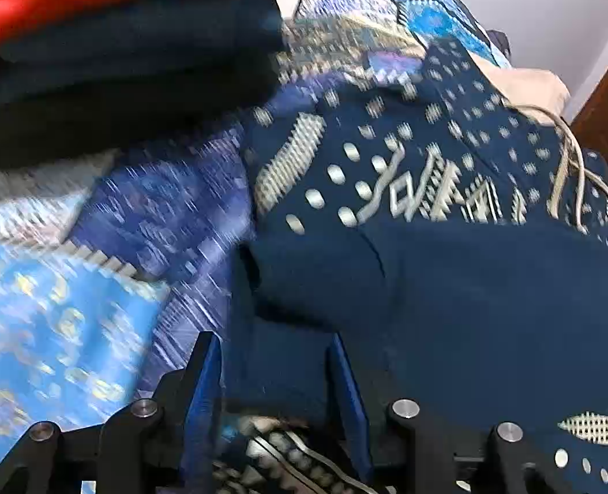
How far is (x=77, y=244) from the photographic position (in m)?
0.179

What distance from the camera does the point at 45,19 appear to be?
115mm

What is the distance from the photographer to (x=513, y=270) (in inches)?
6.40

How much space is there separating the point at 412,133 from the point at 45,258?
0.236 m

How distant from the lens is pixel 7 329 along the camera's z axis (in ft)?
0.449

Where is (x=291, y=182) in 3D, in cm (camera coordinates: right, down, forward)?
(-0.6, -3.3, 17.6)

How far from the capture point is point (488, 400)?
0.123m

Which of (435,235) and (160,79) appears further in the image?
(160,79)

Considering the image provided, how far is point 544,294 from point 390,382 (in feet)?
0.422

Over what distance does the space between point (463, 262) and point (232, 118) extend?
0.188 meters

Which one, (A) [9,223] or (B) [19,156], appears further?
(B) [19,156]

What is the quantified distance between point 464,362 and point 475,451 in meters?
0.072

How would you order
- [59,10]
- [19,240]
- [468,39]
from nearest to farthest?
[59,10] → [19,240] → [468,39]

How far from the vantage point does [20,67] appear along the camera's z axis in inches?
5.51

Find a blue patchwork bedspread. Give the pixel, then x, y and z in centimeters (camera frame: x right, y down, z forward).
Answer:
[18, 331], at (-15.2, 4.5, 14.0)

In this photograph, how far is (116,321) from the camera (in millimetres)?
177

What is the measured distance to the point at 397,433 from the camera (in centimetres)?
7.0

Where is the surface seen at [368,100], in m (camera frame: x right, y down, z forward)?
(0.042, -0.094, 0.213)
